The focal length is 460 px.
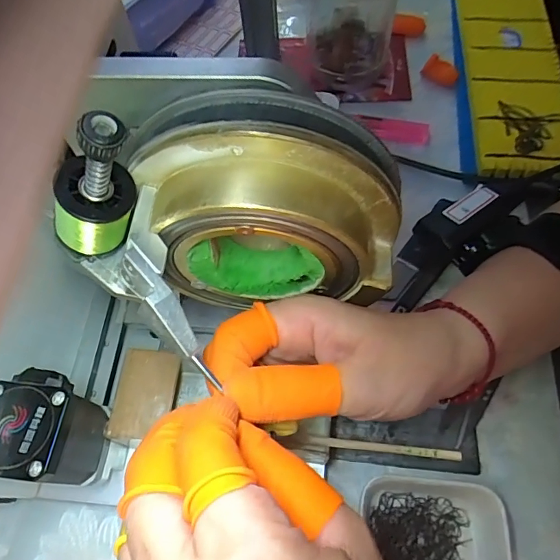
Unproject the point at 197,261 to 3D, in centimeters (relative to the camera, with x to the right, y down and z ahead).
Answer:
(-3.6, -0.8, 19.8)

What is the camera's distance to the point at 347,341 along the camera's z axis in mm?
182

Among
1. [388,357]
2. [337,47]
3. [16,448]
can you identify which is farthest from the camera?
[337,47]

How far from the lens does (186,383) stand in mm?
301

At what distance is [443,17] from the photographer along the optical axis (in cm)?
46.0

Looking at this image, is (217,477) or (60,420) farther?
(60,420)

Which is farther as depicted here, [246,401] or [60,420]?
[60,420]

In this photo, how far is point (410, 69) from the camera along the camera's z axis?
44.2 cm

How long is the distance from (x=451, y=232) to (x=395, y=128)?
0.520 ft

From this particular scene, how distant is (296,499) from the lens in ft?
0.458

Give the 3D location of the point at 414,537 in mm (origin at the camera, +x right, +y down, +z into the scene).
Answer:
(79, 151, 268)

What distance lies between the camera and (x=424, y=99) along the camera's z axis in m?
0.425

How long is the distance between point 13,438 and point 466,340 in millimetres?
209

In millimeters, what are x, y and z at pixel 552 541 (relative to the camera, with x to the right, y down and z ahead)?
(162, 155, 271)

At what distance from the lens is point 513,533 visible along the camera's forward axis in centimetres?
27.3

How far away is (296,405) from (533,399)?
216mm

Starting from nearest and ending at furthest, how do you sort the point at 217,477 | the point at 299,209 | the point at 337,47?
the point at 217,477
the point at 299,209
the point at 337,47

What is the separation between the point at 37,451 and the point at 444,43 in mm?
483

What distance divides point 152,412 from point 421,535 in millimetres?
173

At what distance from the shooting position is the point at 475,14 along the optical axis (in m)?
0.430

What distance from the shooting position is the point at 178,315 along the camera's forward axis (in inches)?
6.65

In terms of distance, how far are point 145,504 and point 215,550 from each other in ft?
0.082

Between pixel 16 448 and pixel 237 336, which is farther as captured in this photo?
pixel 16 448
